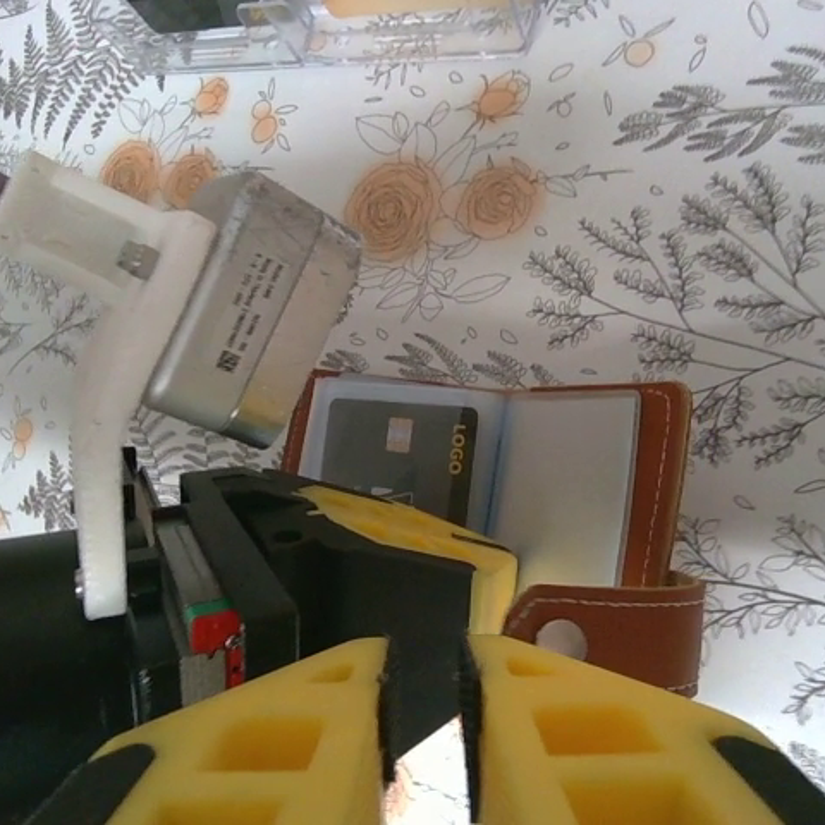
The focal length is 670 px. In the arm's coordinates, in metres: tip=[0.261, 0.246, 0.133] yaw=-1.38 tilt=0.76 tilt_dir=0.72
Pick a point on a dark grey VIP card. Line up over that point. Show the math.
Dark grey VIP card: at (394, 451)
Going straight down, the gripper lands at: (543, 624)
Error right in the image ≈ -0.059 m
Error up in the image ≈ 0.048 m
Image right, in the arm's axes = (cos(yaw), sin(yaw)) = (cos(-1.38), sin(-1.38)) = (0.190, -0.982)
Image up, in the arm's axes = (-sin(yaw), cos(yaw)) = (0.982, 0.190)
Move = error right · image right + error up · image up = -0.059 · (0.190, -0.982) + 0.048 · (0.982, 0.190) = (0.036, 0.067) m
New position = tip + move = (0.261, 0.246) + (0.036, 0.067) = (0.297, 0.313) m
Distance to move = √(0.036² + 0.067²) = 0.076 m
Lined up to begin with (within 0.02 m)? 0.076 ≥ 0.02, so no
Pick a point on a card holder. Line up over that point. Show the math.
Card holder: at (635, 626)
Going straight down, the gripper lands at: (543, 624)
Error right in the image ≈ 0.018 m
Error up in the image ≈ 0.000 m
Image right, in the arm's axes = (cos(yaw), sin(yaw)) = (cos(-1.38), sin(-1.38)) = (0.190, -0.982)
Image up, in the arm's axes = (-sin(yaw), cos(yaw)) = (0.982, 0.190)
Move = error right · image right + error up · image up = 0.018 · (0.190, -0.982) + 0.000 · (0.982, 0.190) = (0.003, -0.018) m
New position = tip + move = (0.261, 0.246) + (0.003, -0.018) = (0.264, 0.228) m
Distance to move = √(0.003² + (-0.018)²) = 0.018 m
Lined up to begin with (within 0.02 m)? 0.018 < 0.02, so yes
